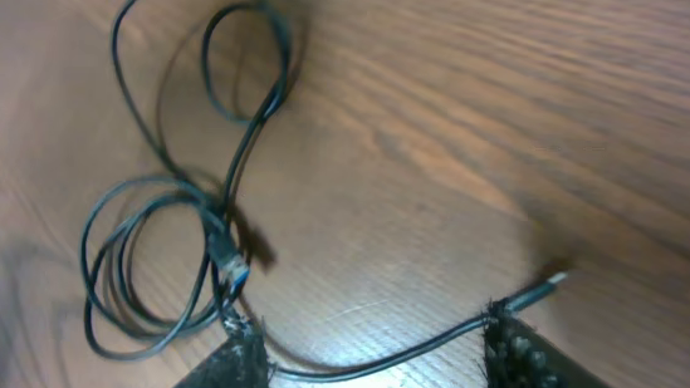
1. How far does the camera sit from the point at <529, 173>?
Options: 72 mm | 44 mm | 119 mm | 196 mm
196 mm
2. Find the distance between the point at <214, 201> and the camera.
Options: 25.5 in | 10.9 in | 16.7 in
10.9 in
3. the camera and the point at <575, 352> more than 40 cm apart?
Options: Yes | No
No
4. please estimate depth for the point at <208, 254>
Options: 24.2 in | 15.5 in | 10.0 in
10.0 in
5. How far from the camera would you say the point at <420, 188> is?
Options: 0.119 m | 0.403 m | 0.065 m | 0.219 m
0.219 m
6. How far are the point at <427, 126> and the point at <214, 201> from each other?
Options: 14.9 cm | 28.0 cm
14.9 cm
